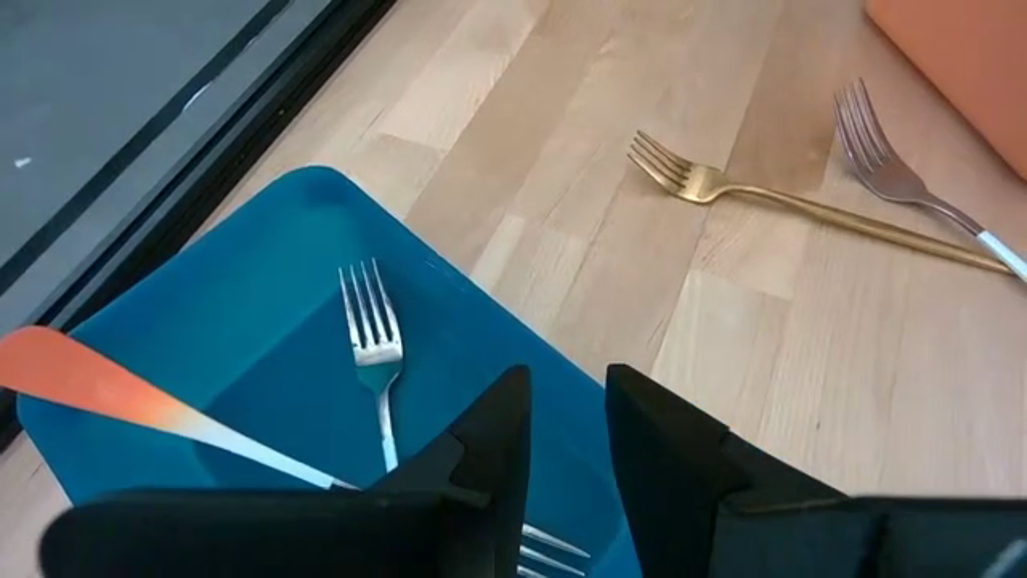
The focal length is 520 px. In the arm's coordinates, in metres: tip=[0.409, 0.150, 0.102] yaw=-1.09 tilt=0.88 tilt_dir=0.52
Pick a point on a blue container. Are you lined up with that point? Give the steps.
Blue container: pixel (227, 328)
Spot straight below the gripper: (560, 483)
Offset right in the image ≈ -0.136 m
Offset up in the image ≈ 0.059 m
Image right, in the arm's axes = (cos(yaw), sin(yaw)) = (cos(-1.09), sin(-1.09)) = (0.462, -0.887)
Image up, in the arm's axes = (-sin(yaw), cos(yaw)) = (0.887, 0.462)
Move = offset right × image right + offset up × image up = -0.136 × (0.462, -0.887) + 0.059 × (0.887, 0.462) = (-0.010, 0.148) m
New position = tip + move = (0.409, 0.150) + (-0.010, 0.148) = (0.399, 0.298) m
Length of the move = √((-0.010)² + 0.148²) = 0.148 m
Lined up (within 0.02 m)? 0.148 ≥ 0.02, so no
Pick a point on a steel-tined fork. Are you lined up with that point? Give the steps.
Steel-tined fork: pixel (373, 321)
Spot straight below the gripper: (560, 483)
Offset right in the image ≈ -0.082 m
Offset up in the image ≈ 0.068 m
Image right, in the arm's axes = (cos(yaw), sin(yaw)) = (cos(-1.09), sin(-1.09)) = (0.462, -0.887)
Image up, in the arm's axes = (-sin(yaw), cos(yaw)) = (0.887, 0.462)
Move = offset right × image right + offset up × image up = -0.082 × (0.462, -0.887) + 0.068 × (0.887, 0.462) = (0.022, 0.104) m
New position = tip + move = (0.409, 0.150) + (0.022, 0.104) = (0.431, 0.254) m
Length of the move = √(0.022² + 0.104²) = 0.106 m
Lined up (within 0.02 m)? 0.106 ≥ 0.02, so no
